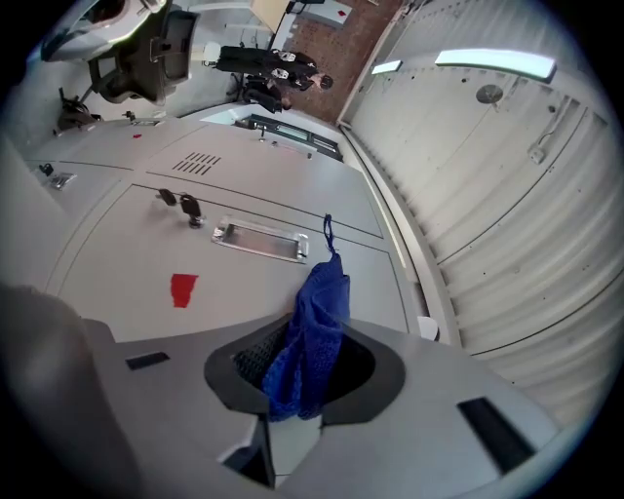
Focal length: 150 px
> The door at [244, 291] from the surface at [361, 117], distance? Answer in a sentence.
The vector from the door at [244, 291] to the surface at [361, 117] has a length of 413.7 centimetres.
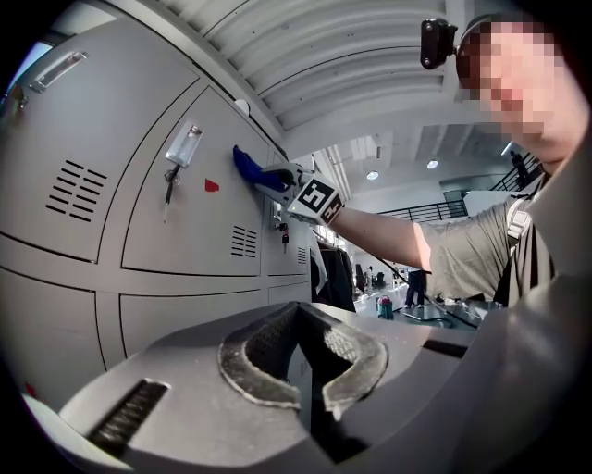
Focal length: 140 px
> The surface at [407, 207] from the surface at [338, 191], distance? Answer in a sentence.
The vector from the surface at [407, 207] to the surface at [338, 191] has a length of 694.5 centimetres.
